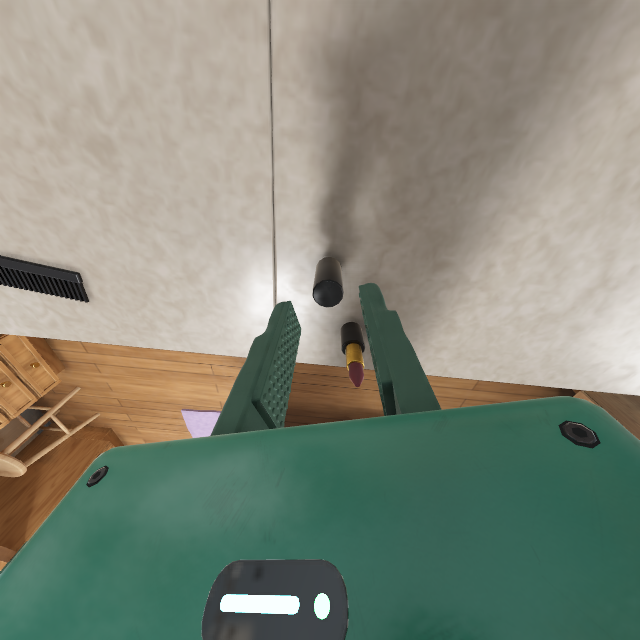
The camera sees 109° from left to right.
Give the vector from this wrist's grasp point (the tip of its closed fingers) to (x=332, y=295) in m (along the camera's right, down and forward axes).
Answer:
(0.003, -0.003, 0.005)

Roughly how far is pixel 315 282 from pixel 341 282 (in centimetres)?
1.8

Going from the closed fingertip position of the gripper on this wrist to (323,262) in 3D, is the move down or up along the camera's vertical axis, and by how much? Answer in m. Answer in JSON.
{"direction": "up", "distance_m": 0.031}

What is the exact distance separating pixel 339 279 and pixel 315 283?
0.055 feet

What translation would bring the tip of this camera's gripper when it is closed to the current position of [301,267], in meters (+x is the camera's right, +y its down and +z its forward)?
(-0.021, -0.030, 0.043)

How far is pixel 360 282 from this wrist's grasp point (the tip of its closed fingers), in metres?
0.059

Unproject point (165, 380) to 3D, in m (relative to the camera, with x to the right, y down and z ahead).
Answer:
(-1.023, 0.401, 1.499)

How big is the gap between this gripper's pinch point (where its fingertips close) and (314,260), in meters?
0.054

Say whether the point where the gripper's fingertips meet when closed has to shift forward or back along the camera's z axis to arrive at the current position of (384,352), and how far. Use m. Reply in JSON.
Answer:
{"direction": "back", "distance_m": 0.068}

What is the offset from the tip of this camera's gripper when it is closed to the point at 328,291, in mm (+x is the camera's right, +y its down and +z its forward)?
(0, -6, 3)

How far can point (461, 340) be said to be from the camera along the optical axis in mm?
223

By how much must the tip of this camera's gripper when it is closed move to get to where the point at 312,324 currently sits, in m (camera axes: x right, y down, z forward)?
(-0.013, 0.018, 0.075)

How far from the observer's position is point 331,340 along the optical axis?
0.230 metres

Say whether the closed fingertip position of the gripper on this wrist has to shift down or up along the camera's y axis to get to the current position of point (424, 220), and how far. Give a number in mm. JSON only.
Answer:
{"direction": "up", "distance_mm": 59}

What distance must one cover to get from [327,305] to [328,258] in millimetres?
46

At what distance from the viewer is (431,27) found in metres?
0.115

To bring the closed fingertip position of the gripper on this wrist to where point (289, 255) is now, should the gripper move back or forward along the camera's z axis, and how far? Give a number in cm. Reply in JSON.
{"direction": "forward", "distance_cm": 3.8}

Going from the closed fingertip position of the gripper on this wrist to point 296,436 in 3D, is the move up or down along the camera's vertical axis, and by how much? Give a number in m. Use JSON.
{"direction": "down", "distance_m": 0.037}

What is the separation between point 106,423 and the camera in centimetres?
182.4

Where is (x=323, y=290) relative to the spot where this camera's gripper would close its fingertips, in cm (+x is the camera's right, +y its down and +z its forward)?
(-0.3, -0.6, 0.3)
